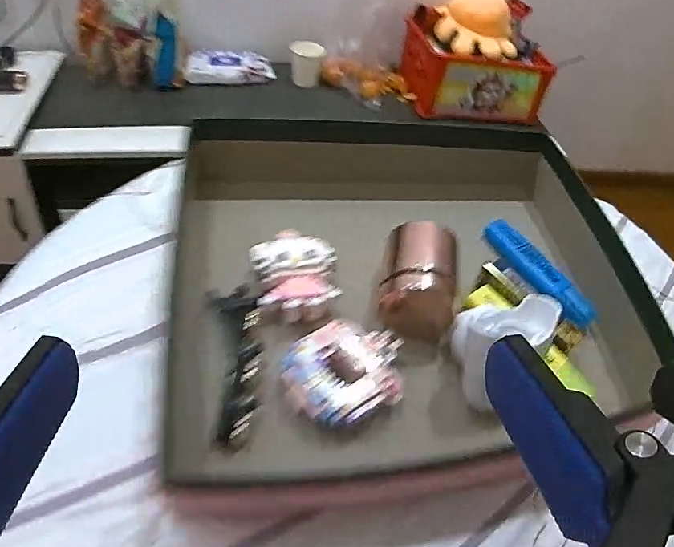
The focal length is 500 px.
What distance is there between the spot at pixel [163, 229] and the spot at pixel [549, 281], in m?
0.265 meters
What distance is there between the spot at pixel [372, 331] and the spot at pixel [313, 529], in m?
0.121 meters
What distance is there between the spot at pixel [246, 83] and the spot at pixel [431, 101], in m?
0.418 meters
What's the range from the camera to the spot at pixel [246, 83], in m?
1.034 meters
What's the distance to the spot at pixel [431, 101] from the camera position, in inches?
41.0 inches
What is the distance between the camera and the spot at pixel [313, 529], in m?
0.217 meters
